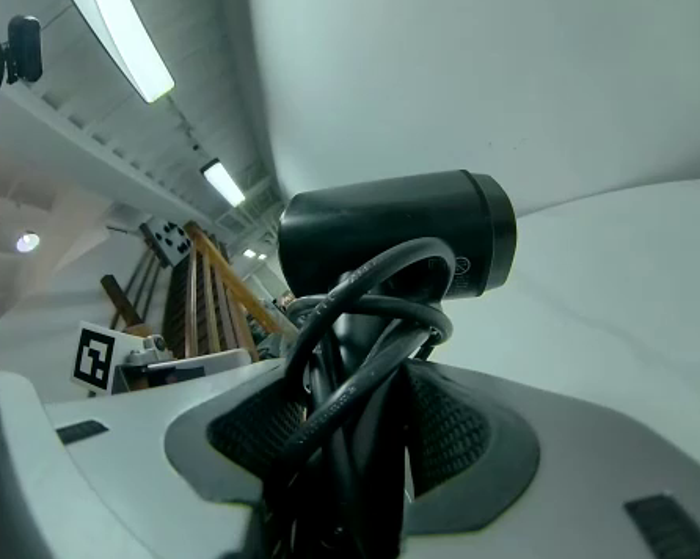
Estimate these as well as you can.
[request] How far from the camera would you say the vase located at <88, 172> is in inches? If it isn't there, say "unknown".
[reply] unknown
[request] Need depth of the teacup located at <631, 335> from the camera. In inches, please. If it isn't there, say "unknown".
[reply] unknown
[request] What's the depth to the surface at <182, 189> in inches?
[reply] 89.4 inches
